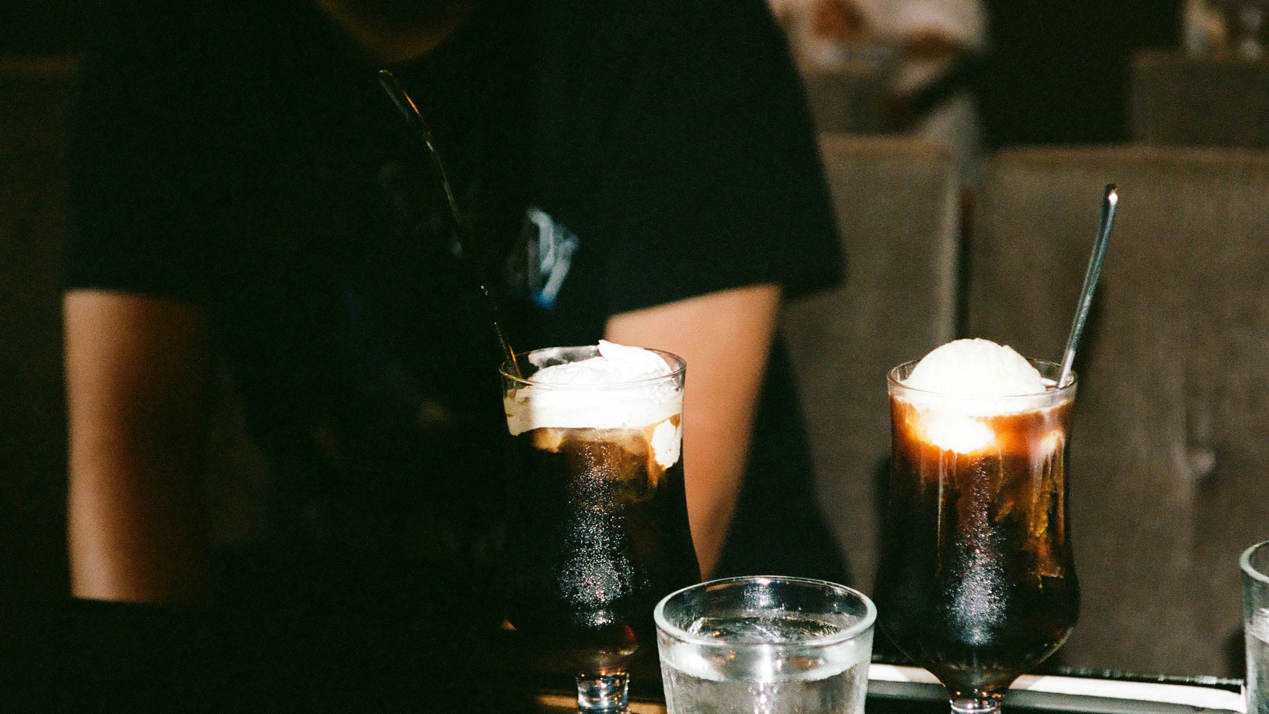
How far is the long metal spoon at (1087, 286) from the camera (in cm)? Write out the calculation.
Edges: (1115, 185), (1064, 385)
Real size across the line of sight ≈ 10.0 cm
Size in the image = √((1115 - 1064)² + (385 - 185)²) = 206 px
Focal length ≈ 1410 px
Depth = focal length × real size / size in the image = 1410 × 10.0 / 206 = 68.4 cm
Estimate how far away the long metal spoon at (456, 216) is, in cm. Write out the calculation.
Edges: (383, 69), (524, 377)
Real size across the line of sight ≈ 17.8 cm
Size in the image = √((524 - 383)² + (377 - 69)²) = 339 px
Depth = focal length × real size / size in the image = 1410 × 17.8 / 339 = 74.0 cm
